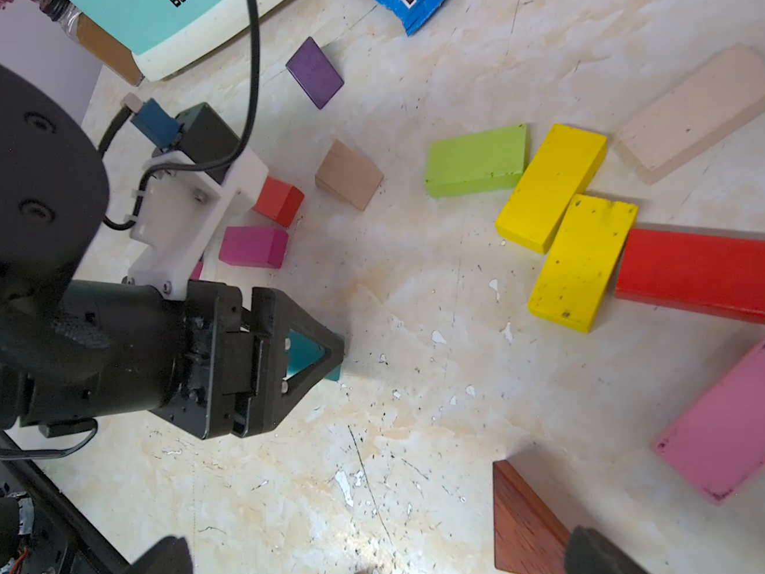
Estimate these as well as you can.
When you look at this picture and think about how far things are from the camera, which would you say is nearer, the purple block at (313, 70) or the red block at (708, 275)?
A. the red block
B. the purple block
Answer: A
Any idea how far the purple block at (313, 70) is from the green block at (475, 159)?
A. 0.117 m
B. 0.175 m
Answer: B
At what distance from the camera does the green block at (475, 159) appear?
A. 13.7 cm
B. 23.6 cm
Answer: B
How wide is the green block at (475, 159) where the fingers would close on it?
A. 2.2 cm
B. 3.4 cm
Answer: B
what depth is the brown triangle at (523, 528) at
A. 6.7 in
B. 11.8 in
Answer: A
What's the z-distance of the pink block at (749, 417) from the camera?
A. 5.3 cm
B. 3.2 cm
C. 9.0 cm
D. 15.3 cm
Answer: D
